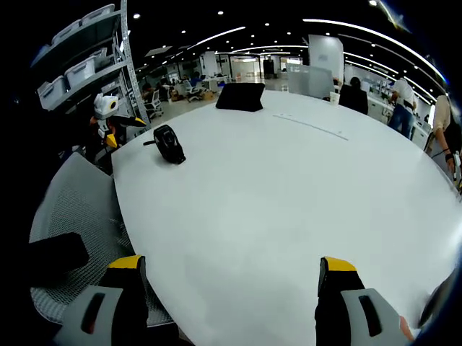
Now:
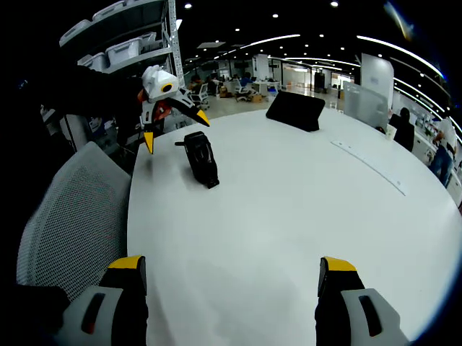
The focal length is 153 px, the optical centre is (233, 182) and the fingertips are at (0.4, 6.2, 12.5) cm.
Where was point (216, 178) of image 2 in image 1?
[183, 155]
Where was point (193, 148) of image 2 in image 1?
[162, 135]
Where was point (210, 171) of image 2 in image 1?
[178, 153]
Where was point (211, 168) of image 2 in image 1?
[178, 149]
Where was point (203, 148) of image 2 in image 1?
[169, 134]
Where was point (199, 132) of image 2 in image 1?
[164, 125]
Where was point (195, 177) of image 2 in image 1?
[166, 159]
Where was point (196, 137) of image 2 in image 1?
[163, 128]
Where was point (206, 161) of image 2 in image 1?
[173, 144]
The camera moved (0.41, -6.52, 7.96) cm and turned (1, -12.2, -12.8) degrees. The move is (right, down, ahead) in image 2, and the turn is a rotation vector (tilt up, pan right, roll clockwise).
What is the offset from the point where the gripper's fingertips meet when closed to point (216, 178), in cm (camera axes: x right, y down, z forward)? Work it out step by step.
Same point in image 1: (183, 155)
Lens distortion: small
Without the rotation = (183, 155) rotated by (-1, 12.2, 12.8) degrees = (224, 152)
Disparity in y = 152 - 178 = -26 px
Pixels from centre = 152 - 182 = -30 px
Depth = (focal length · move down - pixels from centre · move ahead) / disparity = (153 · (-6.52) - (-30) · 7.96) / (-26) = (-997.56 - (-238.8)) / (-26) = -758.76 / (-26) = 29.2 cm
Right of the camera = (x - centre x) · depth / focal length = (216 - 233) · 29.2 / 153 = -3.2 cm
Down from the camera = (y - centre y) · depth / focal length = (178 - 182) · 29.2 / 153 = -0.8 cm
From the fingertips = (right, down, depth) - fingertips = (-3.2, -0.8, 29.2) - (0.4, 6.2, 12.5) = (-3.6, -7.0, 16.7) cm
Would closing now pinch that exact spot? no
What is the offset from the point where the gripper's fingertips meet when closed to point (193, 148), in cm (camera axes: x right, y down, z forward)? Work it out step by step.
Same point in image 1: (162, 135)
Lens distortion: too large to triangulate
Depth ≈ 27.8 cm
Right of the camera ≈ -7.4 cm
Down from the camera ≈ -6.5 cm
From the fingertips = (right, down, depth) - fingertips = (-7.4, -6.5, 27.8) - (0.4, 6.2, 12.5) = (-7.8, -12.7, 15.3) cm
Would closing now pinch that exact spot? no
